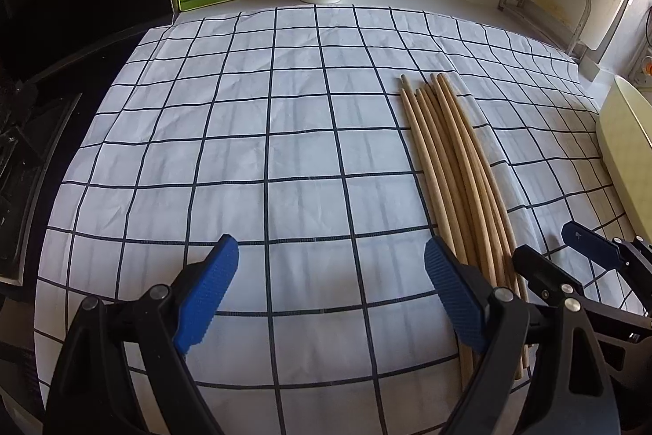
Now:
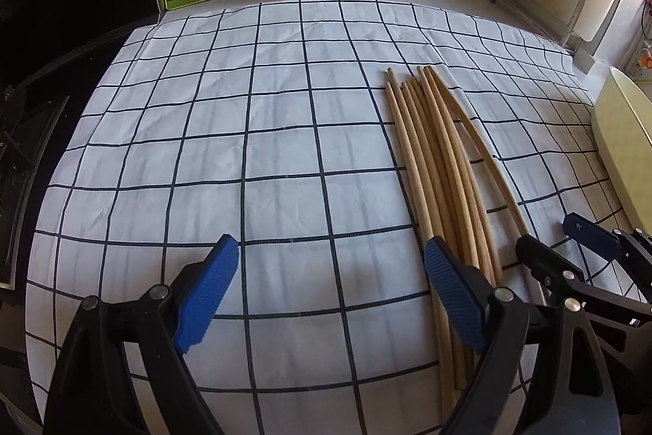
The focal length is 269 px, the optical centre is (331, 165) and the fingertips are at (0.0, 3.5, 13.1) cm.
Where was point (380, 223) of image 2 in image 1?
[398, 224]
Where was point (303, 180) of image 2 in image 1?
[325, 181]
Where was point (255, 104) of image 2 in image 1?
[275, 107]
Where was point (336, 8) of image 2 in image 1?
[351, 14]
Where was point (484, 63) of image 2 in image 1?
[493, 71]
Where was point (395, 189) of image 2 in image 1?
[413, 192]
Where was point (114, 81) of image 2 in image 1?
[129, 80]
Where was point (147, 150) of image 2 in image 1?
[166, 149]
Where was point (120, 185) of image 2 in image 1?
[139, 184]
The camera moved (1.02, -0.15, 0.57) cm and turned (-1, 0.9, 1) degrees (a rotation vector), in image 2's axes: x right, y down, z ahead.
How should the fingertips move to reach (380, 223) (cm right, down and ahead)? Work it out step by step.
Same point in image 1: (398, 224)
Lens distortion: too large to triangulate
Depth ≈ 14.3 cm
Right of the camera = (x − centre x) × depth ÷ focal length = (380 − 331) × 14.3 ÷ 269 = 2.6 cm
Down from the camera = (y − centre y) × depth ÷ focal length = (223 − 165) × 14.3 ÷ 269 = 3.1 cm
Offset = (right, down, depth) − fingertips = (2.6, 3.1, 14.3) − (0.0, 3.5, 13.1) = (2.6, -0.4, 1.2) cm
Between the fingers? maybe
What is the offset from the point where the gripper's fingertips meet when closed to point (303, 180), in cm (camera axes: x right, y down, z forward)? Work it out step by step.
Same point in image 1: (325, 181)
Lens distortion: small
Without the rotation = (325, 181) rotated by (1, -0.9, -1) degrees = (321, 176)
Disparity in x = 321 − 303 = 18 px
Pixels from centre = 321 − 331 = -10 px
Depth = (focal length × move right − pixels from centre × move ahead) ÷ disparity = (269 × 1.02 − (-10) × 0.57) ÷ 18 = (274.38 − (-5.7)) ÷ 18 = 280.08 ÷ 18 = 15.6 cm
Right of the camera = (x − centre x) × depth ÷ focal length = (303 − 331) × 15.6 ÷ 269 = -1.6 cm
Down from the camera = (y − centre y) × depth ÷ focal length = (180 − 165) × 15.6 ÷ 269 = 0.9 cm
Offset = (right, down, depth) − fingertips = (-1.6, 0.9, 15.6) − (0.0, 3.5, 13.1) = (-1.6, -2.6, 2.5) cm
Between the fingers? no
